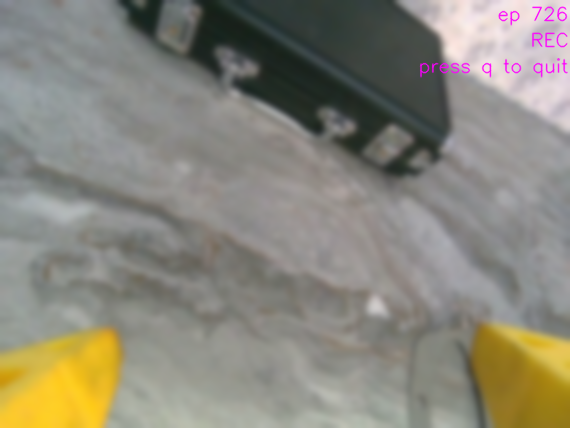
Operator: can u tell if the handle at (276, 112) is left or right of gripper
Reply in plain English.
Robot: The handle at (276, 112) is positioned to the gripper's left.
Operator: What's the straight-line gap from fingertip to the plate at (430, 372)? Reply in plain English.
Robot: The Euclidean distance from the gripper fingertips to the plate at (430, 372) is 22.2 cm.
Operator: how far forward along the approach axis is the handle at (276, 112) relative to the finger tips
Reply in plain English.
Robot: The axial distance from the jaws to the handle at (276, 112) is 24.6 cm.
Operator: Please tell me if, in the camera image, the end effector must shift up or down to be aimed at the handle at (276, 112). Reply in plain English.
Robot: To point right at the handle at (276, 112), the image-frame shift for the gripper is up.
